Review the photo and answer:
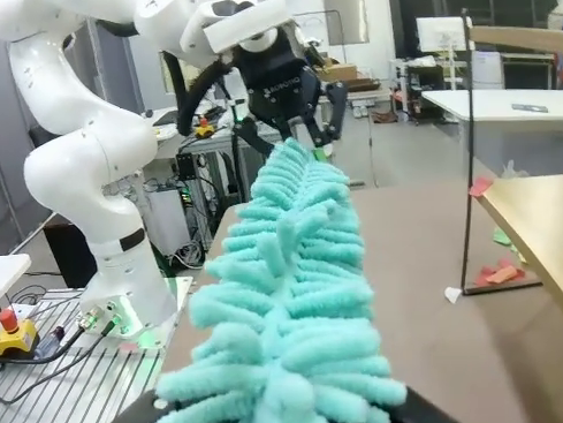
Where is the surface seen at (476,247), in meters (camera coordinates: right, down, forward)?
(0.317, 0.056, 0.625)

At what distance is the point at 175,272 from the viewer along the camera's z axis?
2.416m

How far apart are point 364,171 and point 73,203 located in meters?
3.190

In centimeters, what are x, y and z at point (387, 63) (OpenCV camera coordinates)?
(166.4, -231.4, 610.6)

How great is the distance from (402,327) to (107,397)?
0.495m

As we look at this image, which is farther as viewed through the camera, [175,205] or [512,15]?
[512,15]

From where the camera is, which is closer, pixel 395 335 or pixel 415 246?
pixel 395 335

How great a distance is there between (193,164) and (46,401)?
179.4cm

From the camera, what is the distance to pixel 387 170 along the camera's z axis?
3688 mm

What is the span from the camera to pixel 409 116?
5318 millimetres

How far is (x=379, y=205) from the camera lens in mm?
821

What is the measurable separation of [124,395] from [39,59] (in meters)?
0.611

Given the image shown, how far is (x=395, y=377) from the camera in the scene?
0.418 metres

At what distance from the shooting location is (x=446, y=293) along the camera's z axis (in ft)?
1.745

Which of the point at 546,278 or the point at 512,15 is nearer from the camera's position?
the point at 546,278

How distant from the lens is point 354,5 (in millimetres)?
5682

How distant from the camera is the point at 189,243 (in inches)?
98.82

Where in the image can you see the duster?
(284,323)
